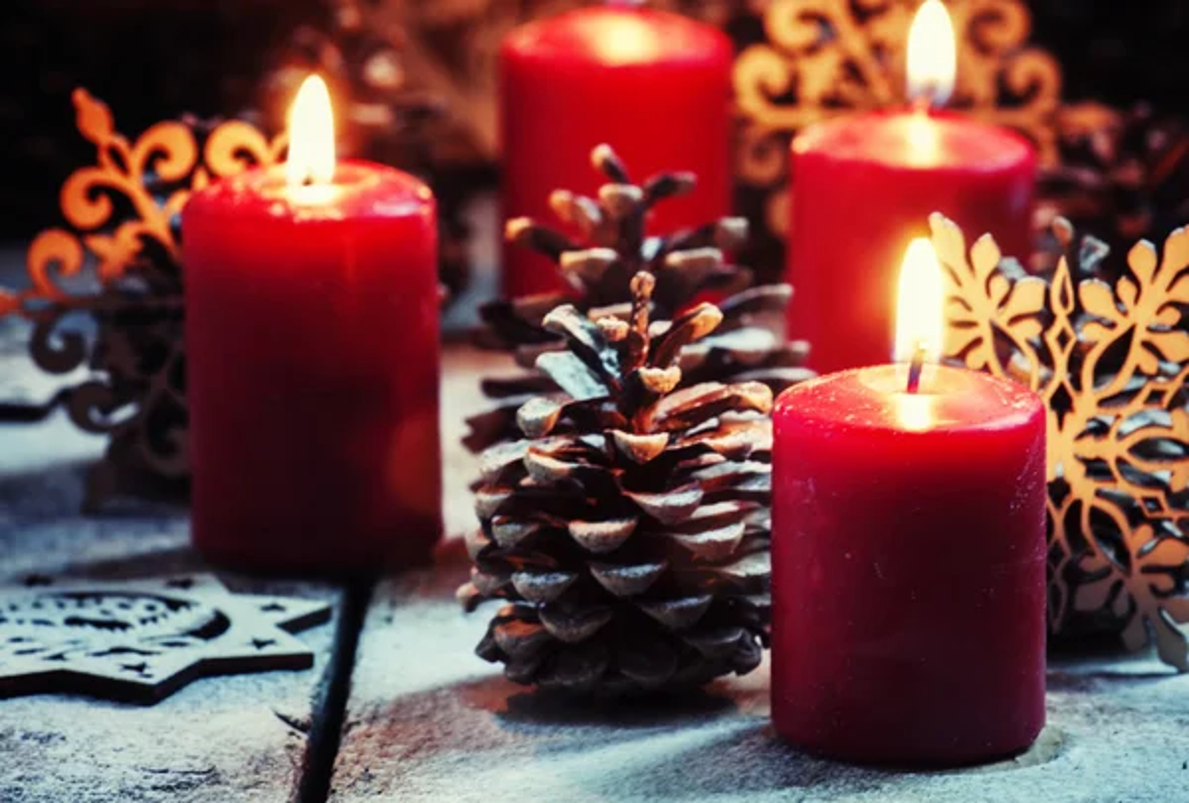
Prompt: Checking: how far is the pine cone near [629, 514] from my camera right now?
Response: 68.0 centimetres.

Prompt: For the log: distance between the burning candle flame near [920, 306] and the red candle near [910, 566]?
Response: 5.1 centimetres.

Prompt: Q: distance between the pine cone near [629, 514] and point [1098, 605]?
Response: 10.0 centimetres.

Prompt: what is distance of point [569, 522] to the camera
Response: 67.8 centimetres.

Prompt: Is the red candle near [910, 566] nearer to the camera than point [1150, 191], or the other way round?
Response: The red candle near [910, 566].

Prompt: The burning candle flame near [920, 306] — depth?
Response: 65.9 centimetres.

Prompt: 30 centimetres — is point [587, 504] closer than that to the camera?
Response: No.

